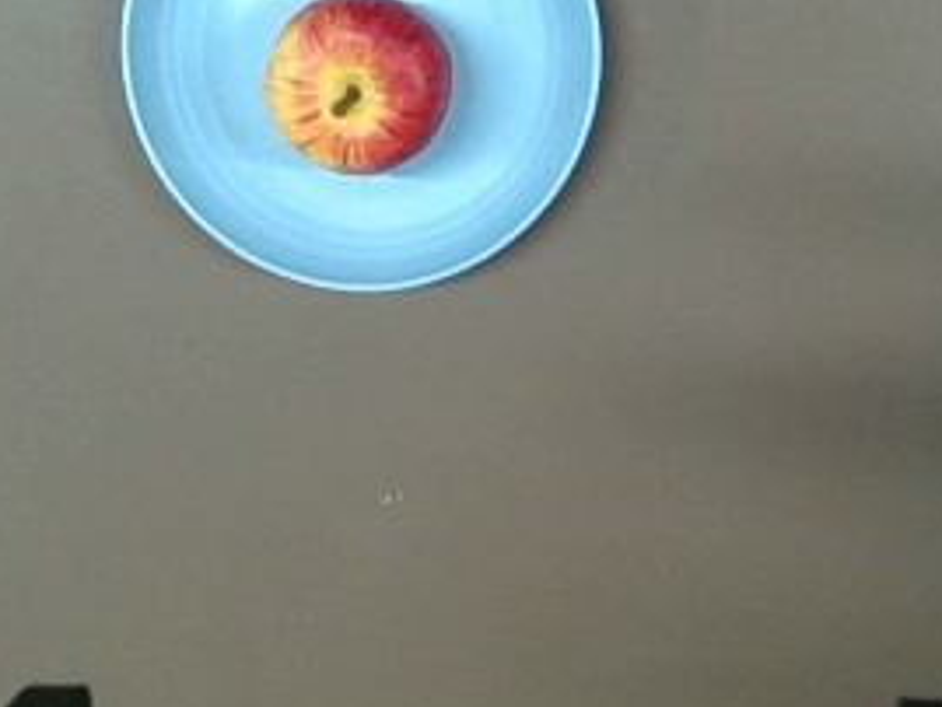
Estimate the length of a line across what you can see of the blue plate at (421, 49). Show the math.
True size ≈ 19.8 cm
Opposite edges: (124, 49), (600, 49)
Apparent size = 600 - 124 = 476 px
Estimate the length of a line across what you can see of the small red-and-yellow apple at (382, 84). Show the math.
True size ≈ 7.0 cm
Opposite edges: (267, 84), (449, 84)
Apparent size = 449 - 267 = 182 px
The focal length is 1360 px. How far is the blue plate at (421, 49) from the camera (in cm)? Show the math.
Depth = focal length × true size / apparent size = 1360 × 19.8 / 476 = 56.6 cm
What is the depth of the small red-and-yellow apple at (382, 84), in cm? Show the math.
Depth = focal length × true size / apparent size = 1360 × 7.0 / 182 = 52.3 cm
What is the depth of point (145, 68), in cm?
56.5
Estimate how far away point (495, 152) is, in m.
0.582
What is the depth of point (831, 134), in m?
0.593
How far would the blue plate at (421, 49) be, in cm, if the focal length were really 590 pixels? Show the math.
Depth = focal length × true size / apparent size = 590 × 19.8 / 476 = 24.5 cm
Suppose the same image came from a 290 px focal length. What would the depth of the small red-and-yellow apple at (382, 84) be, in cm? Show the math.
Depth = focal length × true size / apparent size = 290 × 7.0 / 182 = 11.2 cm
